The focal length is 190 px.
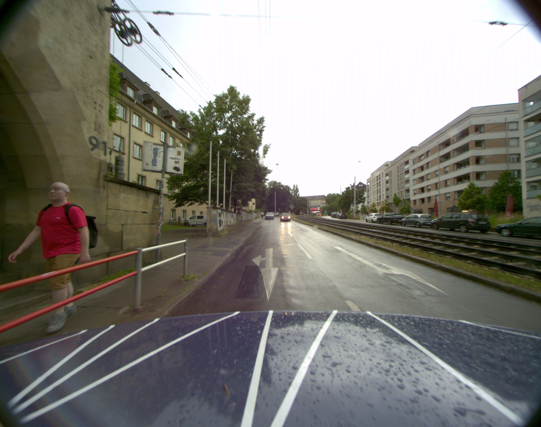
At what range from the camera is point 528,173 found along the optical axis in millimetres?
25827

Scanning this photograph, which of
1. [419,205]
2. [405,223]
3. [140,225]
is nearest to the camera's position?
[140,225]

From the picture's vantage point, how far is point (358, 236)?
12.8 m

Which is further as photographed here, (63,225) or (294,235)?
(294,235)

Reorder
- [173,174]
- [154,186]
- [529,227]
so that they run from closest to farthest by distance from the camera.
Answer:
[173,174], [529,227], [154,186]

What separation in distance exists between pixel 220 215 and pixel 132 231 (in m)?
8.09

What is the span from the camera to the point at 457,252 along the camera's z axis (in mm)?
7703

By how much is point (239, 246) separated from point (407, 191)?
66355 millimetres

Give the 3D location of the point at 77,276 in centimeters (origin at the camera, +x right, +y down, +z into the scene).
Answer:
(-244, 76, 239)

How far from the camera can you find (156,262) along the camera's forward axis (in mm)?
5448

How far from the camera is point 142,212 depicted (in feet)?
16.8

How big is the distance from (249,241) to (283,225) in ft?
36.2

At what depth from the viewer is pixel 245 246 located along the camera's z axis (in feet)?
31.9

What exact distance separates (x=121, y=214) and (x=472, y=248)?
44.9 feet

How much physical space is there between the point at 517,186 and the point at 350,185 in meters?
27.2

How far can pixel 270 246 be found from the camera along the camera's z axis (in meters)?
9.41

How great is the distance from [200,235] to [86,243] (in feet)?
36.7

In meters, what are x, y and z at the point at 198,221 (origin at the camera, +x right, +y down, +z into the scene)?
(-11.47, 0.95, 29.91)

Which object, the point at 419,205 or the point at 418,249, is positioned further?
the point at 419,205

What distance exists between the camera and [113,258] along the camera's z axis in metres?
4.22

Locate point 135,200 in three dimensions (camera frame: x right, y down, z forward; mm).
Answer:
(-3474, -380, 4840)

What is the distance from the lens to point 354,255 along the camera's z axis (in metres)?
7.12

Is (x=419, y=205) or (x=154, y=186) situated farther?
(x=419, y=205)
